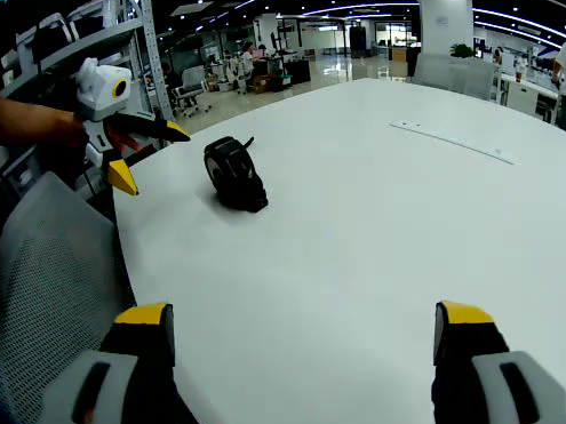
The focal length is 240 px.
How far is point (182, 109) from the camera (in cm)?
405.0
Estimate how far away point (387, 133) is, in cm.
48.4
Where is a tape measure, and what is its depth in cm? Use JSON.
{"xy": [233, 174], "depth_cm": 29.9}
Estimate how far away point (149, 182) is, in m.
0.427
